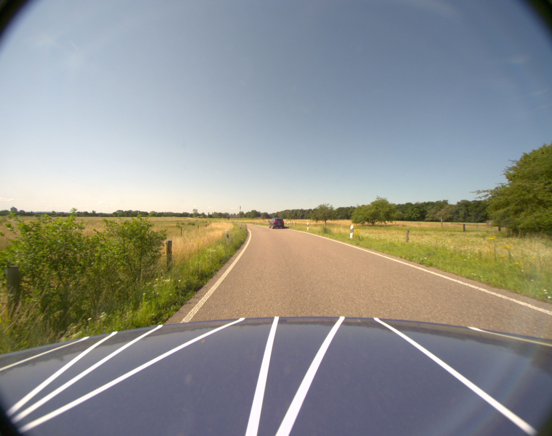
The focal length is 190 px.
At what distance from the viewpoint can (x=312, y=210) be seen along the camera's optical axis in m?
61.2

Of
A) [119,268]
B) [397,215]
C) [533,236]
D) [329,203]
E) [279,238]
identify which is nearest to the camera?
[119,268]

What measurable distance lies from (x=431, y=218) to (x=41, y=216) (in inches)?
4860

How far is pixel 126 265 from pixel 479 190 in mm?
34257

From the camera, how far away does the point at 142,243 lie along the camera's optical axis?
4834mm

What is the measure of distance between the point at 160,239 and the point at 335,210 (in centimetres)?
6056

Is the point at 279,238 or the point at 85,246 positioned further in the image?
the point at 279,238

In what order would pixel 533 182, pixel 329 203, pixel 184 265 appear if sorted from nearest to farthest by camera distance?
pixel 184 265 → pixel 533 182 → pixel 329 203

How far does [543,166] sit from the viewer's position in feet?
61.2

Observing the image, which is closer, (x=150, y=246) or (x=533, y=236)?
(x=150, y=246)

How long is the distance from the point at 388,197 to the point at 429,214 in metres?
9.13

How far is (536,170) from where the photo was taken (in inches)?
817

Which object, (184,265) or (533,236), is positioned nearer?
(184,265)

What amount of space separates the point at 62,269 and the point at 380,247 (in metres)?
10.7

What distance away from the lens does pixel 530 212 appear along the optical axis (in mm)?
20090

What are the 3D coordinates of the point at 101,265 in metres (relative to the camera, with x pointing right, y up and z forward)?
(-3.74, -0.96, 4.12)

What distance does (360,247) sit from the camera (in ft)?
31.6

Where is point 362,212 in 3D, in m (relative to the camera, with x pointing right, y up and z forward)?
(21.94, 1.82, 49.76)

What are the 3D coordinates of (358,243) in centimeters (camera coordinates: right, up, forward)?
(453, -128, 1084)

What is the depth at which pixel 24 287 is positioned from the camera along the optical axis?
305 cm

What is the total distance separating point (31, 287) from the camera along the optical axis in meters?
3.13

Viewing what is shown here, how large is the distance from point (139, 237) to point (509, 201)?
33.9 metres

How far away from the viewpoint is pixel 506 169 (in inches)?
975
